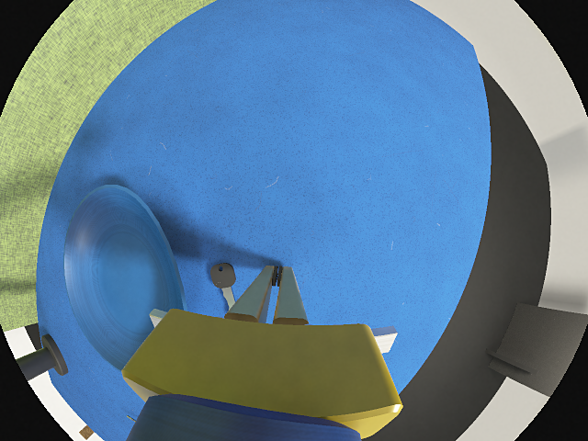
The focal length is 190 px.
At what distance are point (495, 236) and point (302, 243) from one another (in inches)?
81.06

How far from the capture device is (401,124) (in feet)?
0.54

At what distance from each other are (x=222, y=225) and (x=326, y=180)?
90mm

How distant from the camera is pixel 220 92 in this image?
0.513 ft

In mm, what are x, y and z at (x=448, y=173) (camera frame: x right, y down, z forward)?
(173, -53, 163)

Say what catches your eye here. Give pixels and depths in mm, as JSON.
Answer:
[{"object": "key", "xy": [224, 280], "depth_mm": 137}, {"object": "bowl", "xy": [118, 272], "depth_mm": 129}]

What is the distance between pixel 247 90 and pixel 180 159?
9.3 centimetres

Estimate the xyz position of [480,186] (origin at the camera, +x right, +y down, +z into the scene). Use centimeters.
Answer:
(24.2, -4.4, 16.7)

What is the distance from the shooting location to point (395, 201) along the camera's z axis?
0.508 feet

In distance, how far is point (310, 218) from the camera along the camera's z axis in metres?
0.15

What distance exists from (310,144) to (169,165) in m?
0.13

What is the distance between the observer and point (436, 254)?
153 mm

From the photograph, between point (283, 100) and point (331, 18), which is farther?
point (331, 18)

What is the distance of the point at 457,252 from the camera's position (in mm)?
155

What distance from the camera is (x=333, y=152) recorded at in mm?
156

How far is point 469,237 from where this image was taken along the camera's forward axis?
0.16 metres
